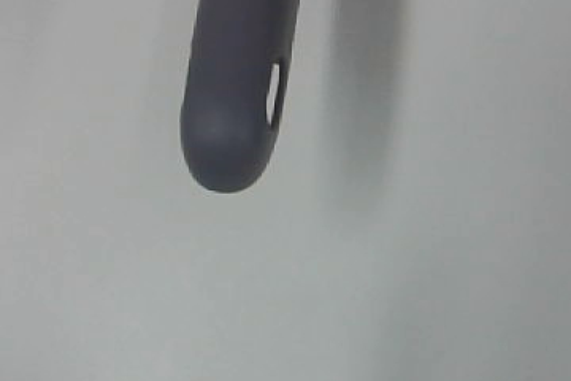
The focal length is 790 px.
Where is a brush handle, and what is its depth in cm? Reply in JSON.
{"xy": [246, 13], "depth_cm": 22.8}
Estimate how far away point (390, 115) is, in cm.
36.0
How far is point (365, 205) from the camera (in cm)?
35.6
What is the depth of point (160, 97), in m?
0.371
